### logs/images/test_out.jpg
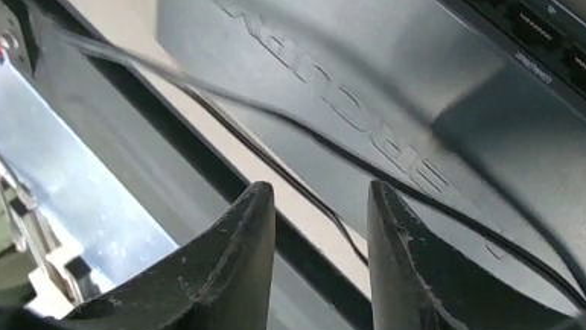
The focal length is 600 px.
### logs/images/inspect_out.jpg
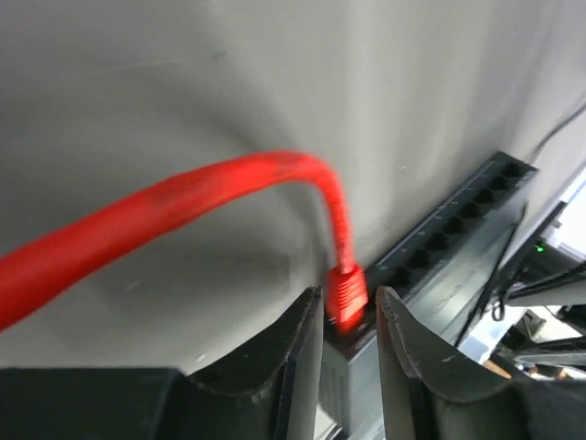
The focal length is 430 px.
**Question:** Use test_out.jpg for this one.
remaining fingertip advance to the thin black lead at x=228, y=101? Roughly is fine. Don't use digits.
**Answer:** five centimetres

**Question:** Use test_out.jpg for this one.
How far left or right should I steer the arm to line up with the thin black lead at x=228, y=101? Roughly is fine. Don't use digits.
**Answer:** three centimetres to the left

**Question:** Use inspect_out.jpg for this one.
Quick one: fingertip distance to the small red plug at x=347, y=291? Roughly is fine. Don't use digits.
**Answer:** one centimetre

